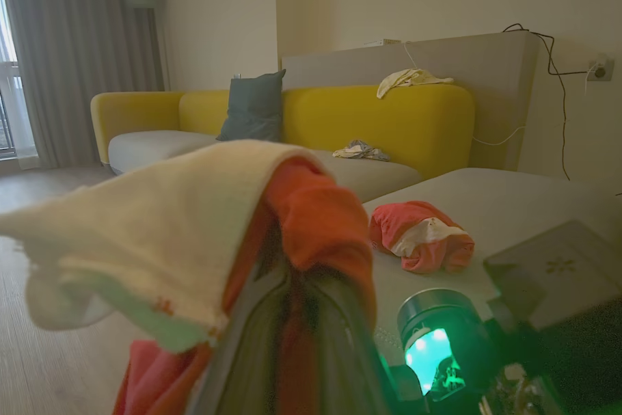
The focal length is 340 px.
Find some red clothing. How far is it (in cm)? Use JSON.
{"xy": [316, 208], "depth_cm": 8.8}
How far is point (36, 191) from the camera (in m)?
2.32
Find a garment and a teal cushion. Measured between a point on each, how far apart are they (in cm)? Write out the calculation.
Garment: pixel (415, 234), depth ≈ 52.6 cm
Teal cushion: pixel (251, 123), depth ≈ 194.8 cm
Difference across the image ≈ 66.5 cm
Depth difference = 194.8 - 52.6 = 142.2 cm
Distance = sqrt(difference across the image^2 + depth difference^2) = sqrt(66.5^2 + 142.2^2) = 157.0 cm
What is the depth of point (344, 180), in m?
1.10
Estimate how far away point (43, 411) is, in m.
0.70
